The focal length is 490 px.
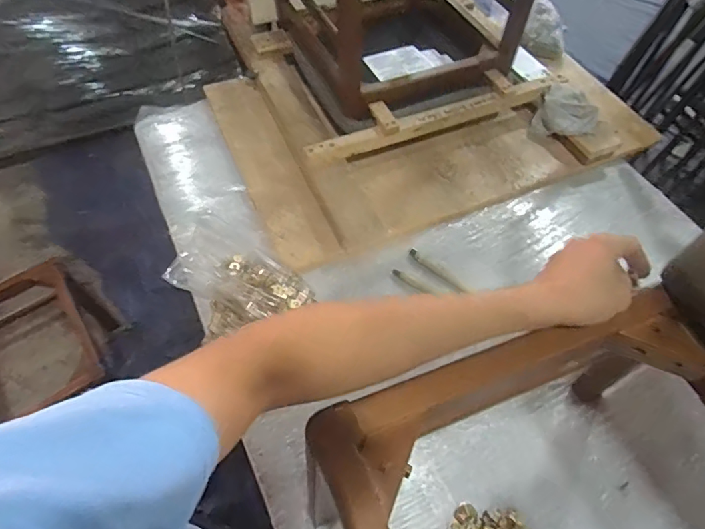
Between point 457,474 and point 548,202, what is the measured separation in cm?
60.8

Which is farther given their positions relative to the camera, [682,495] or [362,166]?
[362,166]

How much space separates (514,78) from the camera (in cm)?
117.4

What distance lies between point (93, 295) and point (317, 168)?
3.360 ft

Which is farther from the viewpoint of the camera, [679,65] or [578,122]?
[679,65]

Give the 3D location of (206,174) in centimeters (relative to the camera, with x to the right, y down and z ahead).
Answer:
(-32.5, -20.0, 109.8)

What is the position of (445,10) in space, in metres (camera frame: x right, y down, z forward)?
(0.239, -0.653, 1.262)

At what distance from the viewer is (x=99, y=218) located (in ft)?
6.935

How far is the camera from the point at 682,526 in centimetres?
69.1

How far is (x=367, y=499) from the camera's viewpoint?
348 millimetres

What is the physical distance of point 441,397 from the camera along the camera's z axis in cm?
39.3

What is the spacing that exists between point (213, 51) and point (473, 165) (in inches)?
55.46

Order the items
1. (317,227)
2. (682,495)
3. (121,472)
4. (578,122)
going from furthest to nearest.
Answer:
(578,122) > (317,227) > (682,495) > (121,472)

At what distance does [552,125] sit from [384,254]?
52.5cm

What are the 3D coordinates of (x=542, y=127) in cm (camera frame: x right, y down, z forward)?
(44.0, -31.8, 114.1)

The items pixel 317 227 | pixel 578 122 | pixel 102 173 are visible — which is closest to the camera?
pixel 317 227

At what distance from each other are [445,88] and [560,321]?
0.834m

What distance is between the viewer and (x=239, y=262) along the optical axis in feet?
2.960

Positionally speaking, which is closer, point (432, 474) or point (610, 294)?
point (610, 294)

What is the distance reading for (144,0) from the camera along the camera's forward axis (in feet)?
6.075

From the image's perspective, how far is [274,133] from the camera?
3.644 feet

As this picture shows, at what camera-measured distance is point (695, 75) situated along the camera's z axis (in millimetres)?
1200

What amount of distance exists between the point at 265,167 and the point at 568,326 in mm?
802
